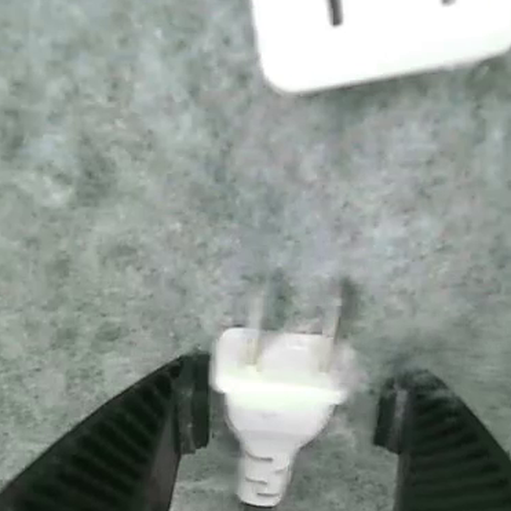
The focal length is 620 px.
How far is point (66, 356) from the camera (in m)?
0.133
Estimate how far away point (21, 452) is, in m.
0.144
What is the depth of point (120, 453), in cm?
10.3
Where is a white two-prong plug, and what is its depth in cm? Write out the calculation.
Location: (283, 382)
Edges: (225, 400), (345, 400)
Size in pixels = 345 − 225 = 120 px
True size ≈ 2.4 cm
Depth = focal length × true size / size in pixels = 620 × 2.4 / 120 = 12.4 cm
